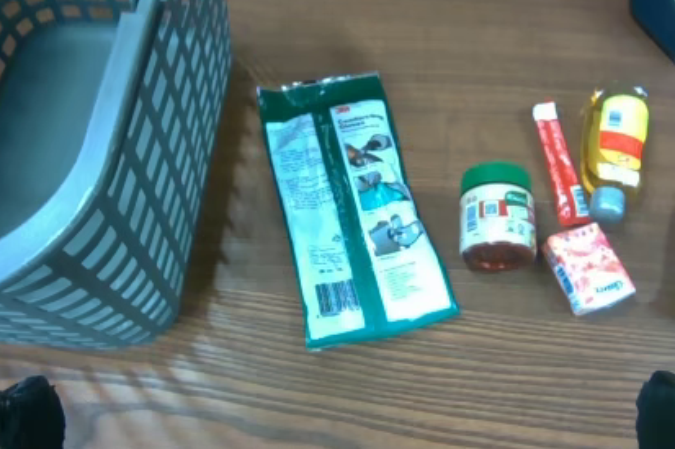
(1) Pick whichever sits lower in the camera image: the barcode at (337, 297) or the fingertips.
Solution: the fingertips
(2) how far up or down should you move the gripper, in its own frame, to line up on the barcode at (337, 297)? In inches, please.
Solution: down: 7.9
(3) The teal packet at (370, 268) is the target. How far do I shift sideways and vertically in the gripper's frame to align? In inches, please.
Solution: right: 0.3 and down: 7.2
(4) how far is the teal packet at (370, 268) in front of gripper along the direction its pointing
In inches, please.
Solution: 13.6
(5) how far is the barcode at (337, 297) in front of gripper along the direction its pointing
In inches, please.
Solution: 12.7
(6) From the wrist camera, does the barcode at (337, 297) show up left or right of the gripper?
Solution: left
